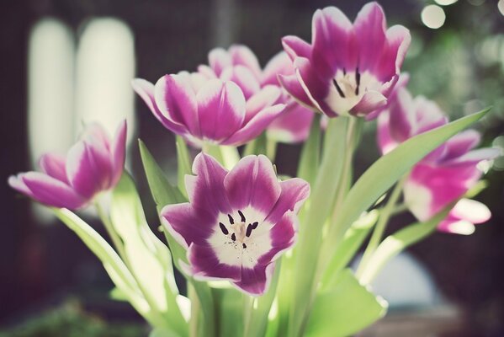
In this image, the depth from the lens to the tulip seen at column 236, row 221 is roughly 23.4 inches.
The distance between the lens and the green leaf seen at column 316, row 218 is 25.4 inches.
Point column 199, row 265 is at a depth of 22.8 inches.
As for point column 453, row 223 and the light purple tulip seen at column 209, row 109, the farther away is point column 453, row 223.
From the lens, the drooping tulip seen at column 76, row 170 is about 25.3 inches away.
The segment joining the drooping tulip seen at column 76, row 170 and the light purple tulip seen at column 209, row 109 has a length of 3.9 inches.
